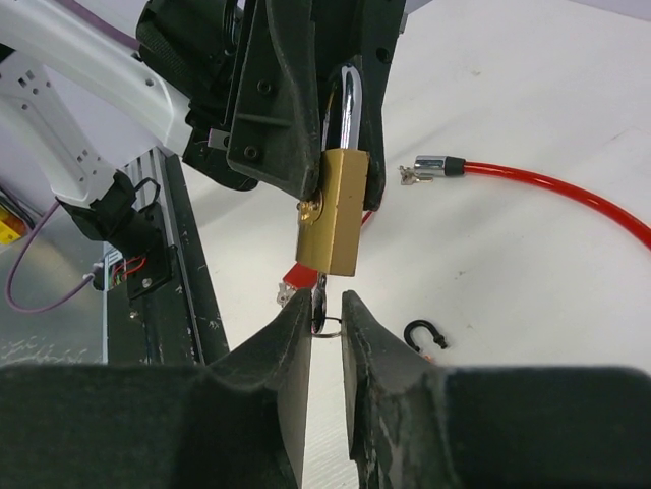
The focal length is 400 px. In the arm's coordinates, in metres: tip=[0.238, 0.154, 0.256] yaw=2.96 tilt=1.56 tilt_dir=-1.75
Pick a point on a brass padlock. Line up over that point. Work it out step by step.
Brass padlock: pixel (329, 218)
Spot straight below the gripper: (327, 298)
Offset right in the image ≈ 0.014 m
Offset up in the image ≈ 0.005 m
Image right, in the arm's axes = (cos(yaw), sin(yaw)) = (cos(2.96), sin(2.96)) = (-0.984, 0.181)
Image up, in the arm's axes = (-sin(yaw), cos(yaw)) = (-0.181, -0.984)
Move = offset right * image right + offset up * image up = 0.014 * (-0.984, 0.181) + 0.005 * (-0.181, -0.984) = (-0.015, -0.002) m
Goal = tip + move = (0.238, 0.154) + (-0.015, -0.002) = (0.223, 0.152) m
Distance to move = sqrt((-0.015)^2 + (-0.002)^2) = 0.015 m
Lined up to begin with (within 0.02 m)? 0.015 < 0.02, so yes
